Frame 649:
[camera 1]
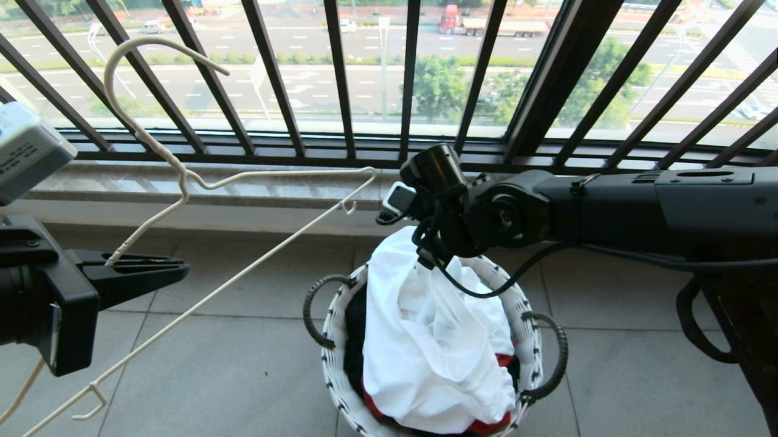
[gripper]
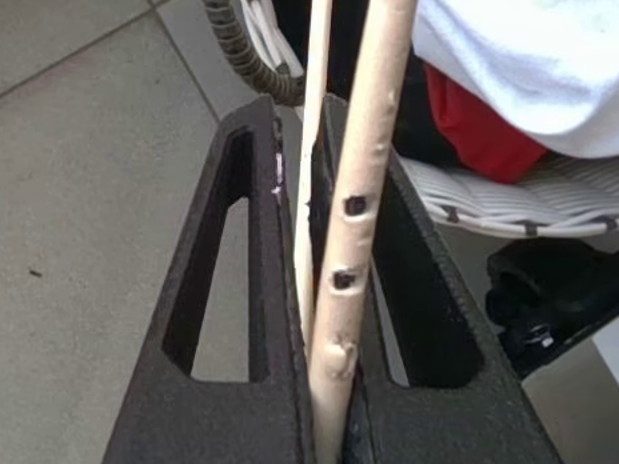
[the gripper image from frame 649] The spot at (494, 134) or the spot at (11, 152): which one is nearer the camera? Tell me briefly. The spot at (494, 134), I think.
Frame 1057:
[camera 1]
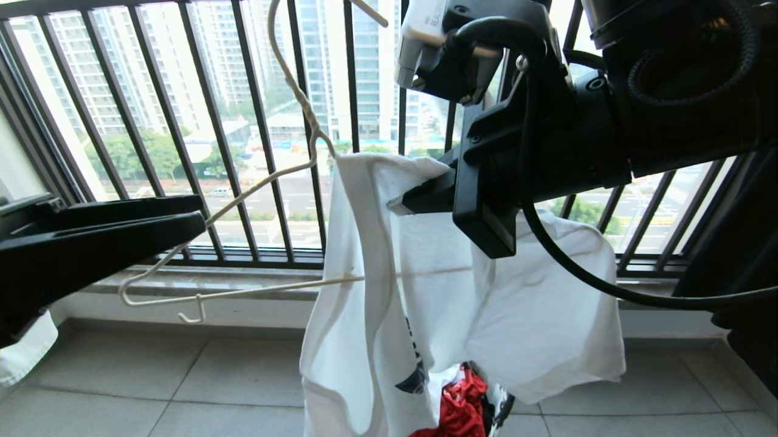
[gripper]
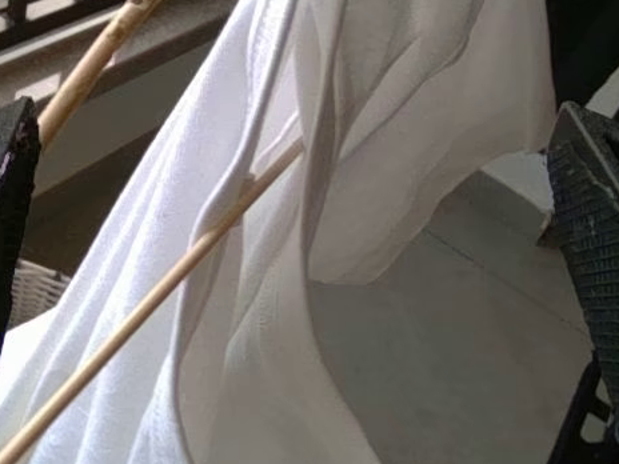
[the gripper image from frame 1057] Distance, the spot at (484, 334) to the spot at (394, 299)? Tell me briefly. Estimated: 16.5 cm.
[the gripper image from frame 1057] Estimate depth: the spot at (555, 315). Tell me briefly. Depth: 163.3 cm.
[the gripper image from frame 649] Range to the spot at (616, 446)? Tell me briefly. About 60.7 cm from the camera.
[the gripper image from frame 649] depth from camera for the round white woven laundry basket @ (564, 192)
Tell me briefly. Approximately 52.3 cm.
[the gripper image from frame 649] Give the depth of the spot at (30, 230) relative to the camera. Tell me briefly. The camera is 76.0 cm from the spot at (30, 230).
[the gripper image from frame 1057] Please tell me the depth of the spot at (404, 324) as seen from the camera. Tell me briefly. 148.0 cm or so.
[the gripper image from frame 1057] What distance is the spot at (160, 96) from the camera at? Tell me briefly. Somewhere near 141.8 cm.
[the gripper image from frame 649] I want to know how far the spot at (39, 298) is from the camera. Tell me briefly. 76.7 cm.
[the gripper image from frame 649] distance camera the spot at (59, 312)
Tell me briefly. Its depth is about 77.2 cm.
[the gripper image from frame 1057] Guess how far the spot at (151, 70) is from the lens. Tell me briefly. Looks like 133.5 cm.
